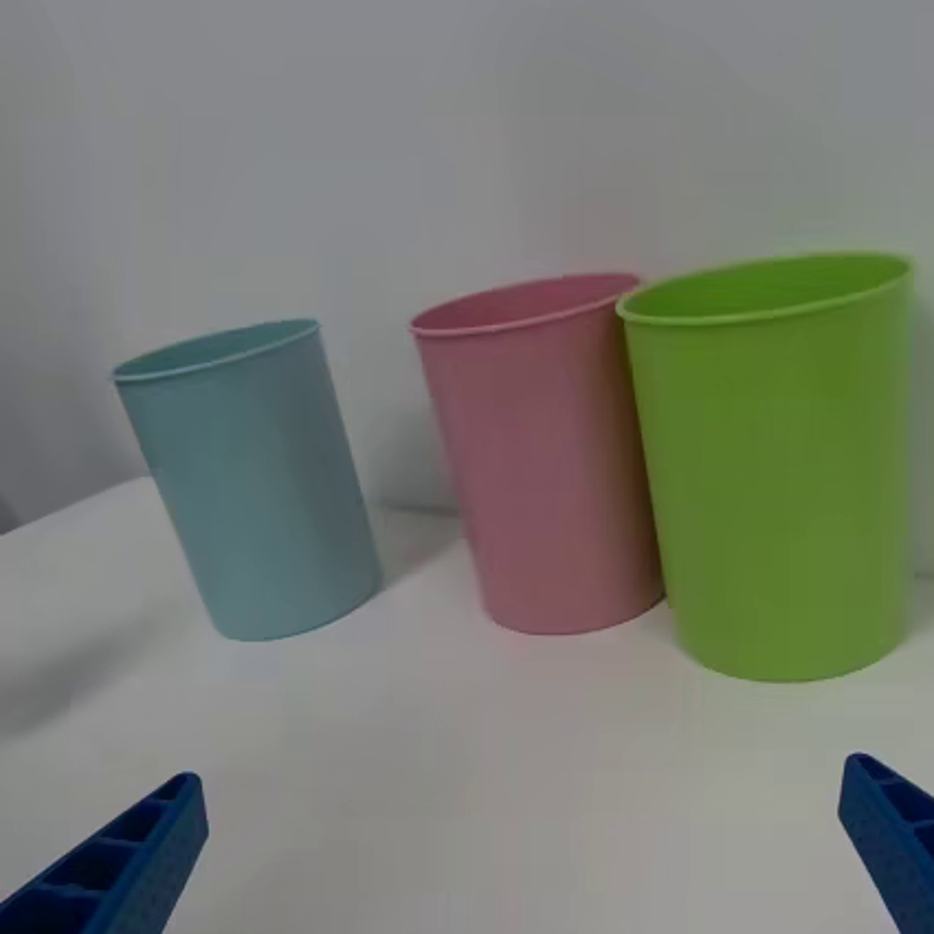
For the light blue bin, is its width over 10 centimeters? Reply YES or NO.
YES
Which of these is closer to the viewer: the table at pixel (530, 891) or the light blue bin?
Comparing the table with the light blue bin, the nearer to the camera is the table.
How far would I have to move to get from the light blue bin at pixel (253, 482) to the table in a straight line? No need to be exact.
The straight-line distance between the light blue bin and the table is 35 centimeters.
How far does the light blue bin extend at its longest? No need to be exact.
The real-world length of the light blue bin comes to approximately 26 centimeters.
